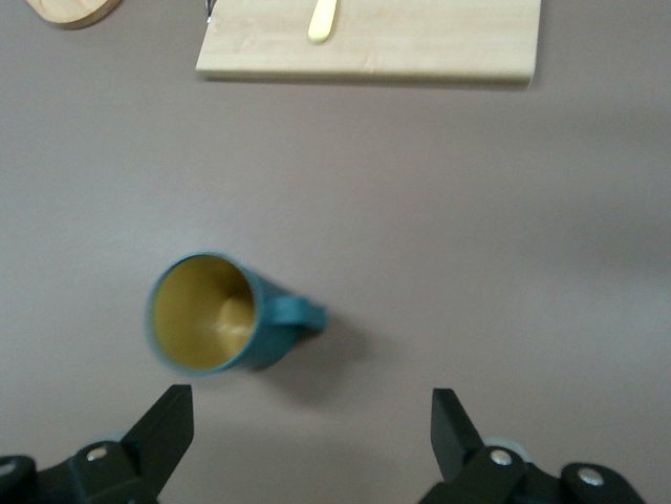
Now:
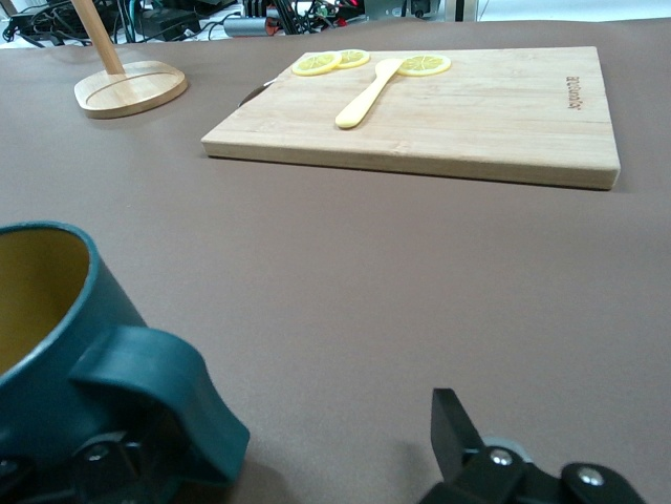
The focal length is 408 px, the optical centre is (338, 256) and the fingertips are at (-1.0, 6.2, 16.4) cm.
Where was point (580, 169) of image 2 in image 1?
[506, 76]
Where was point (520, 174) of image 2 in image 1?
[462, 82]
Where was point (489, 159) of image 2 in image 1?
[438, 72]
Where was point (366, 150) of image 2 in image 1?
[341, 70]
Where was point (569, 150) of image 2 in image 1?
[500, 55]
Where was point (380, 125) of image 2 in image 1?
[347, 33]
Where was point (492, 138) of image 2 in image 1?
[441, 44]
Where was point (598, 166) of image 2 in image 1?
[519, 72]
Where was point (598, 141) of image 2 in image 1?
[523, 43]
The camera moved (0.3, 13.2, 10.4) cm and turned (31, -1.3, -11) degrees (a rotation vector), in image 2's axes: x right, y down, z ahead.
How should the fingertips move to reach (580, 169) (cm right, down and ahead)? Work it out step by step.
Match in image 1: (506, 76)
Lens distortion: small
Without the rotation = (506, 76) rotated by (-31, 1.3, 11) degrees = (516, 340)
Shift in y = 340 - 169 = 171 px
Pixels from centre = 340 - 256 = 84 px
Depth = (focal length × move down - pixels from centre × move ahead) / shift = (408 × 13.2 - 84 × 10.4) / 171 = (5385.6 - 873.6) / 171 = 4512 / 171 = 26.4 cm
Right of the camera ≈ 15.8 cm
Down from the camera ≈ -5.7 cm
From the fingertips = (right, down, depth) - fingertips = (15.8, -5.7, 26.4) - (-1.0, 6.2, 16.4) = (16.8, -11.9, 10.0) cm
Is that point where the fingertips would close? no
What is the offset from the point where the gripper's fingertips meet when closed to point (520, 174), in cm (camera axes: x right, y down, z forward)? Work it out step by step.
Match in image 1: (462, 82)
Lens distortion: small
Without the rotation = (462, 82) rotated by (-31, 1.3, 11) degrees = (473, 337)
Shift in y = 337 - 174 = 163 px
Pixels from centre = 337 - 256 = 81 px
Depth = (focal length × move down - pixels from centre × move ahead) / shift = (408 × 13.2 - 81 × 10.4) / 163 = (5385.6 - 842.4) / 163 = 4543.2 / 163 = 27.9 cm
Right of the camera = (x - centre x) × depth / focal length = (520 - 338) × 27.9 / 408 = 12.4 cm
Down from the camera = (y - centre y) × depth / focal length = (174 - 256) × 27.9 / 408 = -5.6 cm
From the fingertips = (right, down, depth) - fingertips = (12.4, -5.6, 27.9) - (-1.0, 6.2, 16.4) = (13.4, -11.8, 11.5) cm
Is that point where the fingertips would close? no
